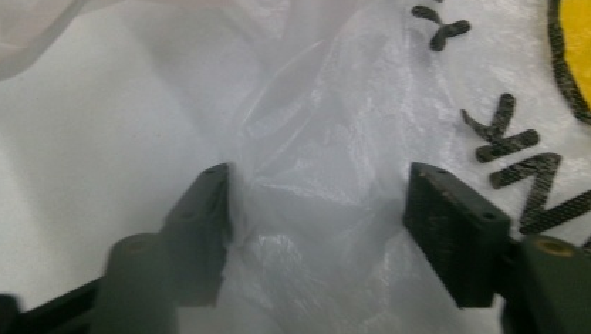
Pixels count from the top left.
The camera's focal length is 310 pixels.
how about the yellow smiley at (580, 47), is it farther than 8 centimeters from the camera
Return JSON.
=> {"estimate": true}
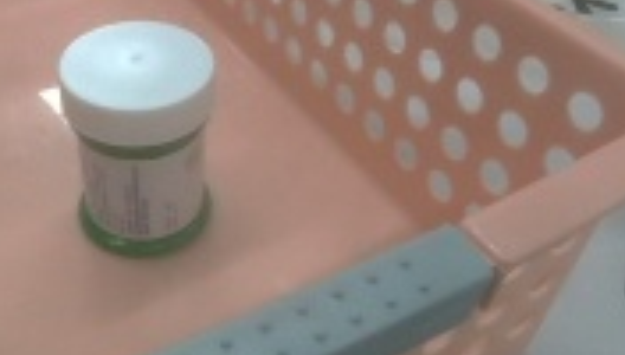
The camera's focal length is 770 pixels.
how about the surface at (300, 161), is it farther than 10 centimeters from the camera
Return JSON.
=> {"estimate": true}
